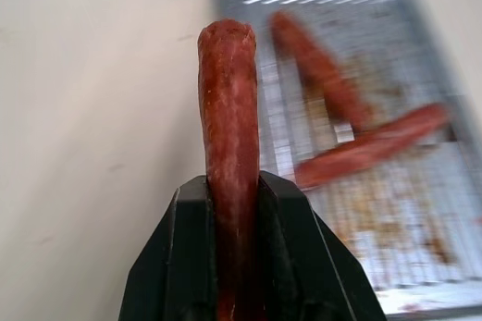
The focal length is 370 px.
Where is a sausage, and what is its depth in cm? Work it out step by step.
Position in the image: (375, 145)
Edges: (364, 133), (378, 162)
Size in the image = sqrt((378 - 364)^2 + (162 - 133)^2) = 32 px
True size: about 1.8 cm
Distance = focal length * true size / size in the image = 370 * 1.8 / 32 = 20.8 cm
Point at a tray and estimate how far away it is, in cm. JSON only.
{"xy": [425, 219], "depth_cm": 20.0}
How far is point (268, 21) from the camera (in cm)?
24.8
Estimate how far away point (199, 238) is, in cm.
6.6
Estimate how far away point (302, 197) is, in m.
0.076
